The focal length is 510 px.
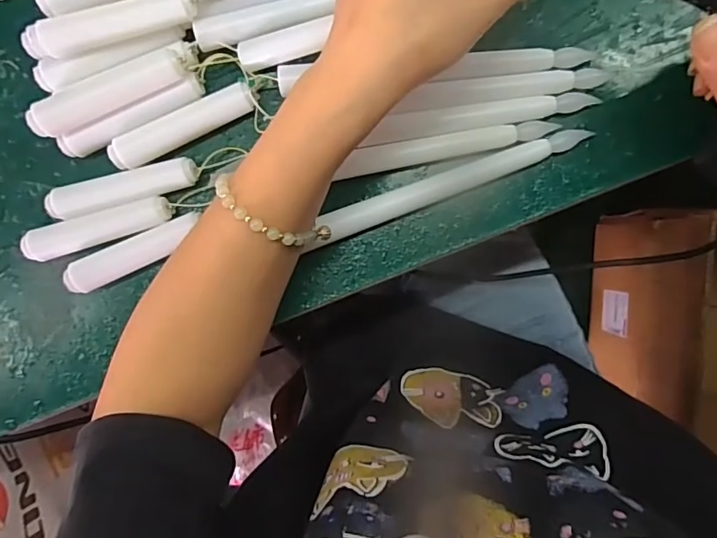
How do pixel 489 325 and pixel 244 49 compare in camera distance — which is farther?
pixel 489 325

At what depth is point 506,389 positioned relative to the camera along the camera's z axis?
456 millimetres

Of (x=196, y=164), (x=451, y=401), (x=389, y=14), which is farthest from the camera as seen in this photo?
(x=451, y=401)

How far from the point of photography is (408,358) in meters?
0.475

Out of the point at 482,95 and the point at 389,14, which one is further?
the point at 482,95

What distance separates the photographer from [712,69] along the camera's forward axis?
8.32 inches

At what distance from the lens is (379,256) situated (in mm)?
306

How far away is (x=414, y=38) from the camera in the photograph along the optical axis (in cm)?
20.3

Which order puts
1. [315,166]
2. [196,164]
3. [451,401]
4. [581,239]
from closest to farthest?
[315,166], [196,164], [451,401], [581,239]

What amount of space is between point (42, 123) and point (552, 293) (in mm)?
440

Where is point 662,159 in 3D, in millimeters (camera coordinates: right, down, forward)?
(164, -59, 278)

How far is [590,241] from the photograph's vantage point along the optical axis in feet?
3.424

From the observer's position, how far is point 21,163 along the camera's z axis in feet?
1.071

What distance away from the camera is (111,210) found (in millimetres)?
310

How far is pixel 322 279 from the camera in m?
0.310

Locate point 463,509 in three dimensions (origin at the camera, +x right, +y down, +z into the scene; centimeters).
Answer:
(5.6, 12.9, 27.7)

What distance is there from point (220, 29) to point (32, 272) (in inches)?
7.57

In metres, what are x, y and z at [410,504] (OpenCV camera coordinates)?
(0.028, 0.127, 0.277)

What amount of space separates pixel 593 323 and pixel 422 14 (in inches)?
37.72

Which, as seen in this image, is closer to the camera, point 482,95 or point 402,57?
point 402,57

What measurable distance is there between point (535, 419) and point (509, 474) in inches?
4.75

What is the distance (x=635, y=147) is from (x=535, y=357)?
9.48 inches

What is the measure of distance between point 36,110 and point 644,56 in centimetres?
33.5
